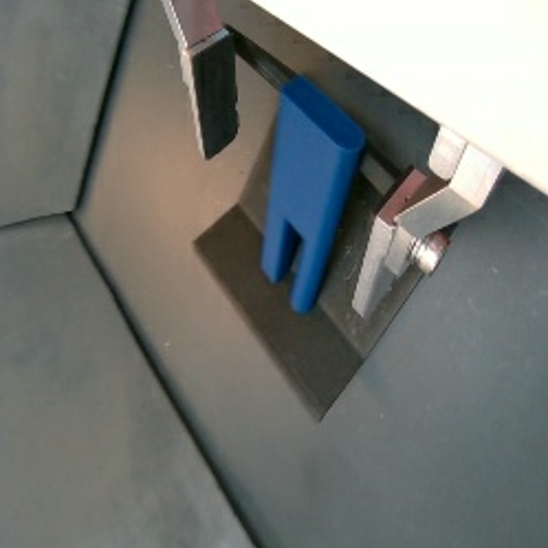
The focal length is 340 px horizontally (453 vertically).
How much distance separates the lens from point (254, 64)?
165 millimetres

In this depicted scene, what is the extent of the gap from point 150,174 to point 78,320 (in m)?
0.131

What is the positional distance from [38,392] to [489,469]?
1.145ft

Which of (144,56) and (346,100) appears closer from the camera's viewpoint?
(346,100)

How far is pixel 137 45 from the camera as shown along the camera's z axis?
29.7 cm

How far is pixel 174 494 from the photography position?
276 millimetres

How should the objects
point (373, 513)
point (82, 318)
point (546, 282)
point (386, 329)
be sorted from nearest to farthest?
1. point (546, 282)
2. point (386, 329)
3. point (373, 513)
4. point (82, 318)

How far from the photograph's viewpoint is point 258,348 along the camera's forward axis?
0.258m

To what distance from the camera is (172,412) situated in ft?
0.978

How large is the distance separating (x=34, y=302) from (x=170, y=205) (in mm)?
169

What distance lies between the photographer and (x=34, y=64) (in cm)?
30.1

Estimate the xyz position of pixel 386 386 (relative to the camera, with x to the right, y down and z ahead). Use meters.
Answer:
(0.068, 0.051, 0.210)

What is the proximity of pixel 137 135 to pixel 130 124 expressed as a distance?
0.039 feet

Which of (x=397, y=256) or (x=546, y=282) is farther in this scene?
(x=546, y=282)

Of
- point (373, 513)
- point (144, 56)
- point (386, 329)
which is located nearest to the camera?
point (386, 329)

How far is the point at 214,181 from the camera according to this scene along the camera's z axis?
0.266m

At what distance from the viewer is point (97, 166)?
1.121ft

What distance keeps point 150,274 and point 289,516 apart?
0.193 metres

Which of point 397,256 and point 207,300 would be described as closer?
point 397,256

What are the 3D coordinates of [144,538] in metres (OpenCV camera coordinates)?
(-0.101, 0.155, 0.265)

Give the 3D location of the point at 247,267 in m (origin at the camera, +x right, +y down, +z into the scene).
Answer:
(-0.017, -0.003, 0.227)

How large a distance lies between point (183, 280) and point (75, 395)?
0.127m

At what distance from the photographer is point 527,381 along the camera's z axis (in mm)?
173
